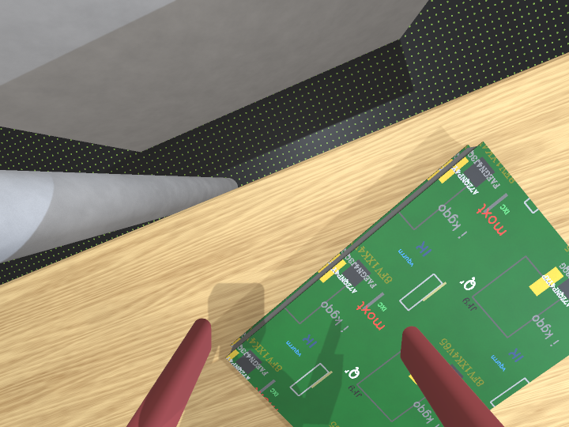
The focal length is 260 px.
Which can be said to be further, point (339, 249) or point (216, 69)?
point (216, 69)

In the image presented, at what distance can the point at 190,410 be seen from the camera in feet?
0.76

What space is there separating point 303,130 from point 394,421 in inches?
40.37

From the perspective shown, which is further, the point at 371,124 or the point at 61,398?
the point at 371,124

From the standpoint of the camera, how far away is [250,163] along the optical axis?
1.12 metres

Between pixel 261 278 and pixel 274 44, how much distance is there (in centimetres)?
71.9

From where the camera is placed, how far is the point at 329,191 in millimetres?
202

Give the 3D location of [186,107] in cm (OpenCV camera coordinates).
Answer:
(-33.5, -35.9, 88.0)

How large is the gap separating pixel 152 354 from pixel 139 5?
1.727ft

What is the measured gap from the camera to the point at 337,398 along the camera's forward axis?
0.21m

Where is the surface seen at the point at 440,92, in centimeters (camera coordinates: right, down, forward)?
(63.6, -49.1, 105.4)

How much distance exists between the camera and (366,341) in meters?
0.20

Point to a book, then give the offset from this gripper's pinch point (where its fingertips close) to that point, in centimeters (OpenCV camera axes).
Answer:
[432, 280], offset (10.1, -0.3, 8.3)

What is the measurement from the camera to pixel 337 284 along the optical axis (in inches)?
7.66

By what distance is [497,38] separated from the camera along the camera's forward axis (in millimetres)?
1021

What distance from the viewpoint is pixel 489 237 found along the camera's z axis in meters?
0.19

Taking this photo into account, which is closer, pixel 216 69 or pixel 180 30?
pixel 180 30

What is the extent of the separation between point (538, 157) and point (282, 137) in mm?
970
